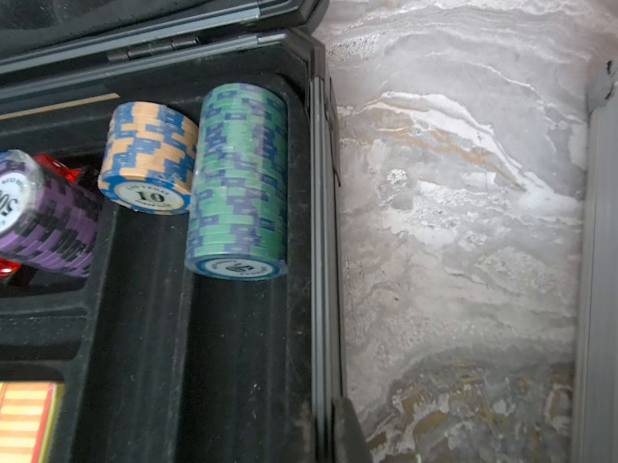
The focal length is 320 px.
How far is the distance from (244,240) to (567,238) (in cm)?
13.3

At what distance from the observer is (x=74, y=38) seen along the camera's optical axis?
157 millimetres

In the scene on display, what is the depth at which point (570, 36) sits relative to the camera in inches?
6.25

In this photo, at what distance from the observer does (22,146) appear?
183mm

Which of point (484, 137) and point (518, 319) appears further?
point (484, 137)

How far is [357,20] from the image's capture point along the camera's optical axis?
193mm

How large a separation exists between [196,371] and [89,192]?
0.104m

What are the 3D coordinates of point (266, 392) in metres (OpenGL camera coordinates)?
(-0.017, -0.062, -0.132)

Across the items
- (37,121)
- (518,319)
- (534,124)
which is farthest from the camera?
(37,121)

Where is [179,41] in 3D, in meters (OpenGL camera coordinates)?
(-0.056, 0.077, -0.144)

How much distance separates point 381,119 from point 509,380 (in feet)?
0.415

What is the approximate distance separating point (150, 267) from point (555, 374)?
6.93 inches

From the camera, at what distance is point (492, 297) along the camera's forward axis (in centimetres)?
13.0

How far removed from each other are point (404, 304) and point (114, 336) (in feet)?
0.410

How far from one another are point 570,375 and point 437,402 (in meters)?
0.050

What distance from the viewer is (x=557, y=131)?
0.145 m

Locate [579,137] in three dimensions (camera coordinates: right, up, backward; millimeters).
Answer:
(125, 40, -141)

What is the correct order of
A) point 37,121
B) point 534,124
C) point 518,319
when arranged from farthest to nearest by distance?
point 37,121 → point 534,124 → point 518,319

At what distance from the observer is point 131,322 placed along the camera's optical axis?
0.478ft

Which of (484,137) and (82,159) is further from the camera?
(82,159)

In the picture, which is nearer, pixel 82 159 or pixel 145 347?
pixel 145 347

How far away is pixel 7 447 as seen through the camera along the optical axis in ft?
0.421

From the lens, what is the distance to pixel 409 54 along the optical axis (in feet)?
0.588
